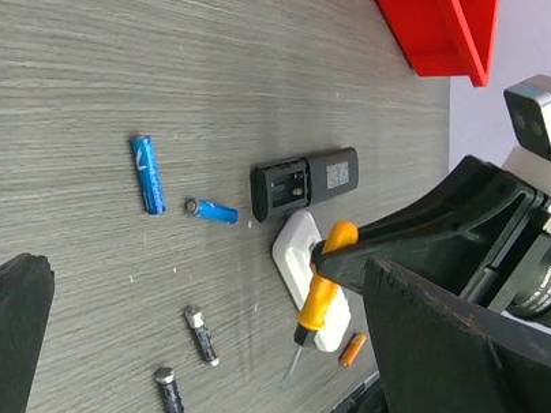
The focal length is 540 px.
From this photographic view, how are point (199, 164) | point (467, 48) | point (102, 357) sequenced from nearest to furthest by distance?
1. point (102, 357)
2. point (199, 164)
3. point (467, 48)

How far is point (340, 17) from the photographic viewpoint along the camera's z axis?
1.588ft

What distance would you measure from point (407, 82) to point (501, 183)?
13.90 inches

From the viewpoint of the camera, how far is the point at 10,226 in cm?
21.9

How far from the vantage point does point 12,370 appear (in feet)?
0.38

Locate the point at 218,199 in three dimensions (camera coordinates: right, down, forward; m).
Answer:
(-0.037, -0.004, 0.345)

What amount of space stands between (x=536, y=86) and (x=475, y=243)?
0.319ft

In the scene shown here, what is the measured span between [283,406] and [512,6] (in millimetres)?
642

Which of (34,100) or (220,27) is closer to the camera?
(34,100)

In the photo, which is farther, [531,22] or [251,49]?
[531,22]

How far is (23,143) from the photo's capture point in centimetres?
22.3

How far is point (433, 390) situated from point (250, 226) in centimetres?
27.5

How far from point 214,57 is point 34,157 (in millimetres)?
145

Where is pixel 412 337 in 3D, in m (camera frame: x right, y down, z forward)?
(0.028, 0.027, 0.116)

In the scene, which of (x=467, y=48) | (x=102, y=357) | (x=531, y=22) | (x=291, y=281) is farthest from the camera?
(x=531, y=22)

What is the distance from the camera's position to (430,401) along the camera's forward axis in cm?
10.8

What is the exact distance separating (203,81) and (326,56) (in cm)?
17.2

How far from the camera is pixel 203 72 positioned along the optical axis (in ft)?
1.07

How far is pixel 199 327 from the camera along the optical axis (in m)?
0.32

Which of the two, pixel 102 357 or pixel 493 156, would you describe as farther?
pixel 493 156

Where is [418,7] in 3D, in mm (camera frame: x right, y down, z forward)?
(136, -192, 529)

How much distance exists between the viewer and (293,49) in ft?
1.37

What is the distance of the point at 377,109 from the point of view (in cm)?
56.5
